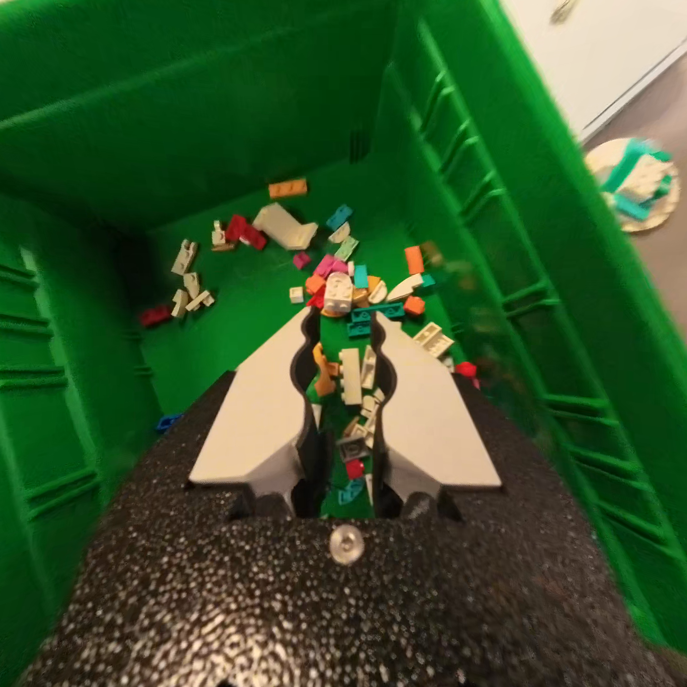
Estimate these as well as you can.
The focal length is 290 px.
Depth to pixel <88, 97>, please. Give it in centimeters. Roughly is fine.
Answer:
11 centimeters.
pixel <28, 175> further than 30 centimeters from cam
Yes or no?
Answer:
No.
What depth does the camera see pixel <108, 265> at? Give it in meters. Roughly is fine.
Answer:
0.18 meters.
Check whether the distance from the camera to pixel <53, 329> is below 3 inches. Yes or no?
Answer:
No.
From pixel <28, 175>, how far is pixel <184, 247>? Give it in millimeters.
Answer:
68 millimeters.
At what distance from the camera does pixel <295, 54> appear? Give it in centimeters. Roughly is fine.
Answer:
12 centimeters.
